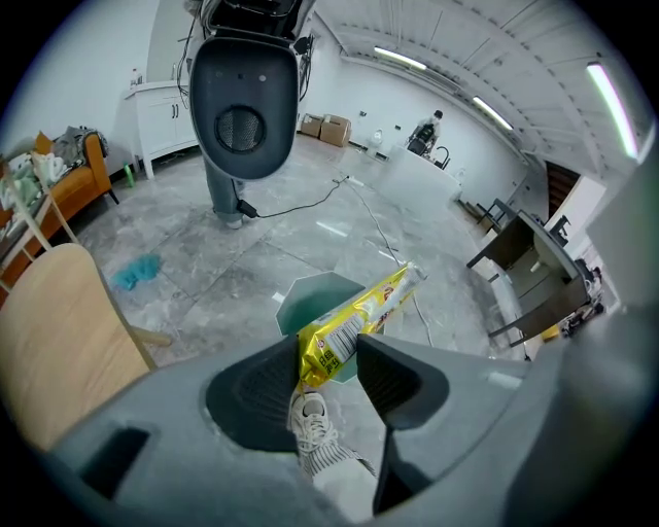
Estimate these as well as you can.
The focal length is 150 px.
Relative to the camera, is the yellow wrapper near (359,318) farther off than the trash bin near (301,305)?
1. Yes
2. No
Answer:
2. No
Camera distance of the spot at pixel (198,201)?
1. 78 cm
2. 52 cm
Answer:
1. 78 cm
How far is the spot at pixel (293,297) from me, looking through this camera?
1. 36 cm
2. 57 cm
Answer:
1. 36 cm
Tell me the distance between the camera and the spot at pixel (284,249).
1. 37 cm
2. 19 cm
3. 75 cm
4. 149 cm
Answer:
3. 75 cm
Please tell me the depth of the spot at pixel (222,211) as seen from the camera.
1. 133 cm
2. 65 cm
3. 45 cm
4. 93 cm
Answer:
2. 65 cm
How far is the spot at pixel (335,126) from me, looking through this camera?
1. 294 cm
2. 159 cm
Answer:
1. 294 cm
